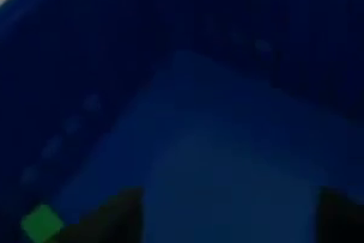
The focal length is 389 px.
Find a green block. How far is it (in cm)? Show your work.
Location: (41, 224)
Opposite edges: (26, 236), (55, 213)
Apparent size = √((55 − 26)² + (236 − 213)²) = 37 px
Physical size ≈ 3.4 cm
Distance from the camera = focal length × physical size / apparent size = 389 × 3.4 / 37 = 35.7 cm
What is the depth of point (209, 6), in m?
0.44
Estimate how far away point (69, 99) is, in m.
0.37
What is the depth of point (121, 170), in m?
0.42
